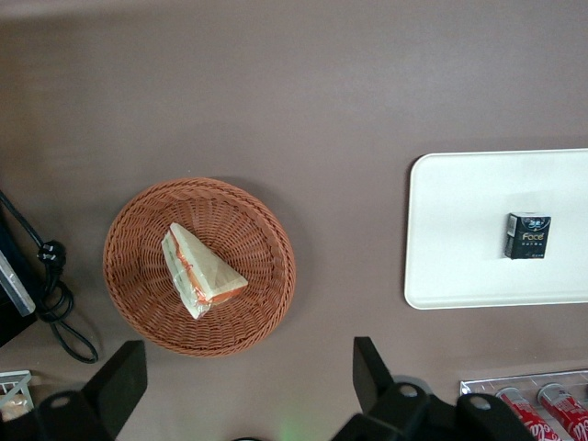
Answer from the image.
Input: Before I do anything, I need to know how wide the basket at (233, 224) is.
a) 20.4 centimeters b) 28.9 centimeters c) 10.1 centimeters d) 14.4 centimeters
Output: b) 28.9 centimeters
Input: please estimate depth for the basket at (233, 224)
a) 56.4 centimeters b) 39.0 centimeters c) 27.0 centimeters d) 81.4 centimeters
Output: a) 56.4 centimeters
